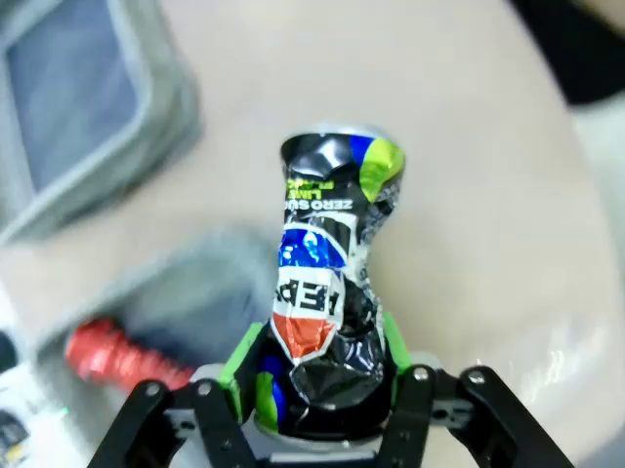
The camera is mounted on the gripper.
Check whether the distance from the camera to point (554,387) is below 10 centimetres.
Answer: no
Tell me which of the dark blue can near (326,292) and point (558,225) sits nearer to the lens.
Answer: That would be the dark blue can near (326,292).
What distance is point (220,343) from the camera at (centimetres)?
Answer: Roughly 27.8 centimetres.
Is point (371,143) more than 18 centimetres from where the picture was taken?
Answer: no
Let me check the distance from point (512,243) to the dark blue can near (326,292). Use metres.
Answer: Around 0.213 metres, point to point.
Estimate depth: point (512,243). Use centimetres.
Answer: Estimated at 25.7 centimetres.
